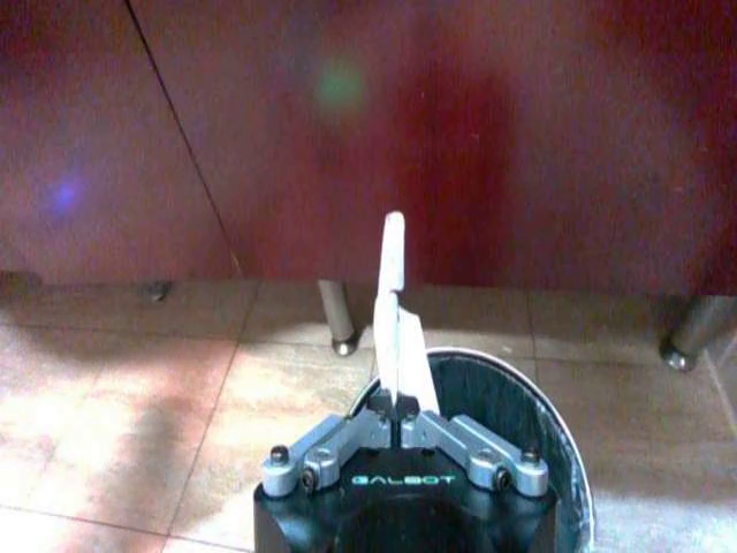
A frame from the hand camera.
**What's the spatial distance between the surface at x=463, y=381 and the surface at x=347, y=398, in millimeters? Digits only.**
323

**In the actual world, the surface at x=305, y=417 is how far from the surface at x=288, y=430, in millimeters? Digits only.**
38

**Give a pixel on the black trash bin, and its distance along the optical axis in millimeters. It may not be in the frame, in which case answer 'N/A'.**
x=518, y=399, 420 mm

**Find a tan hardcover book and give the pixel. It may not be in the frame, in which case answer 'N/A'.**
N/A

